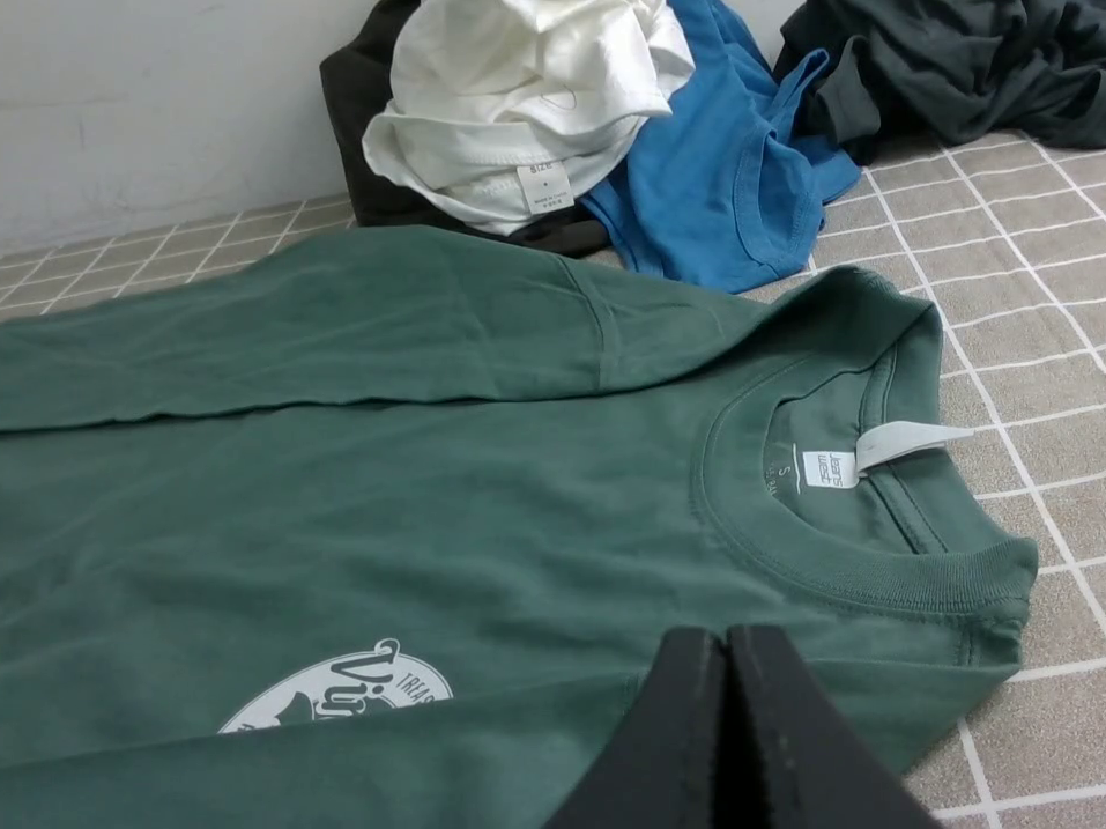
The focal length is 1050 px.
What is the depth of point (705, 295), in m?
0.524
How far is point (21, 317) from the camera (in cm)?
67.5
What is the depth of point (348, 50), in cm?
65.3
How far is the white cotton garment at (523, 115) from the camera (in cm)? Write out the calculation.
Real size ≈ 16.8 cm
Opposite edges: (378, 115), (667, 115)
Size in the image = 667 - 378 = 289 px
Depth = focal length × real size / size in the image = 1050 × 16.8 / 289 = 61.0 cm
